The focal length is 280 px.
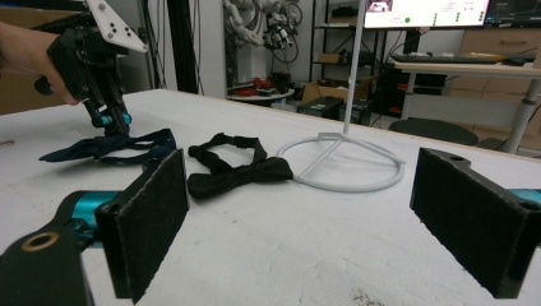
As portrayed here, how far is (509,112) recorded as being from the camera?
59.46 inches

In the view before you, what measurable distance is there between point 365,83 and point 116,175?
252.8cm

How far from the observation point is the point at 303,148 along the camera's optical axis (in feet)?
1.14

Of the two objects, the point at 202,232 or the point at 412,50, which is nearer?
the point at 202,232

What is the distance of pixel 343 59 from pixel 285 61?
0.86 m

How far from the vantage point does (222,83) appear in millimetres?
2717

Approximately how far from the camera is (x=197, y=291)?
0.513ft

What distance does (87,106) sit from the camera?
13.18 inches

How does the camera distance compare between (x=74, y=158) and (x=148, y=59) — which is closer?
(x=74, y=158)

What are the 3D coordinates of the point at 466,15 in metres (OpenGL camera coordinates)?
(0.980, 0.685, -1.379)

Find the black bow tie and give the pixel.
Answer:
(239, 171)

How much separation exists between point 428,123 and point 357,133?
952 mm

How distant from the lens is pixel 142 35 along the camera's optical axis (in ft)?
6.75

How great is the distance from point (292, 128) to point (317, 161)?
0.15 meters

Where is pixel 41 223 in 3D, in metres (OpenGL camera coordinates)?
(-0.174, -0.054, -0.209)

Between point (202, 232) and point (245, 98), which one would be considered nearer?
point (202, 232)

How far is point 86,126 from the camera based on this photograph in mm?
425

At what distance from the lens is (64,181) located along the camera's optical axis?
26.9cm
